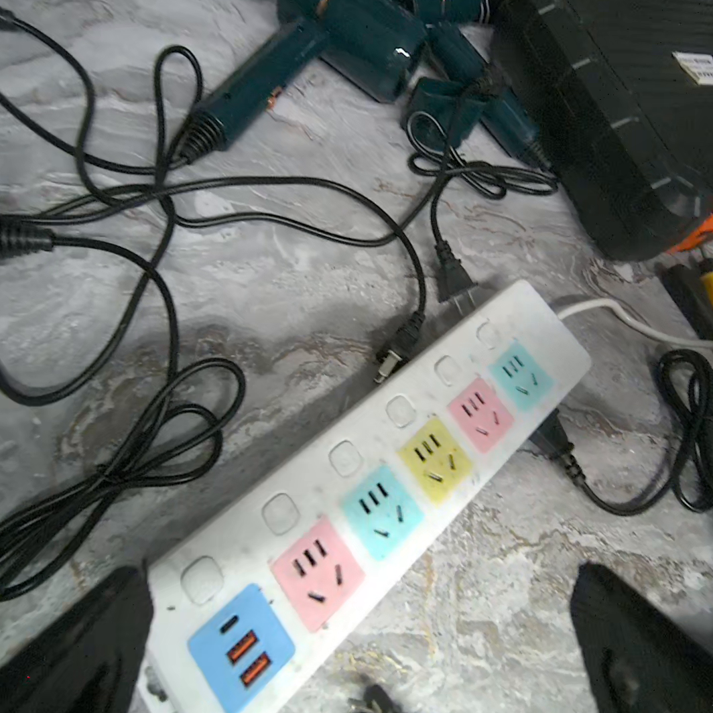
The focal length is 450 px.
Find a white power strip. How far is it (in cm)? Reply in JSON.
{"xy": [263, 590], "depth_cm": 20.2}
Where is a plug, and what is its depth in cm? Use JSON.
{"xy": [397, 350], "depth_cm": 27.8}
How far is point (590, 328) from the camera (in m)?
0.367
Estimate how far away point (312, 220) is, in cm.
33.1
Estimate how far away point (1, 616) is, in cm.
19.7
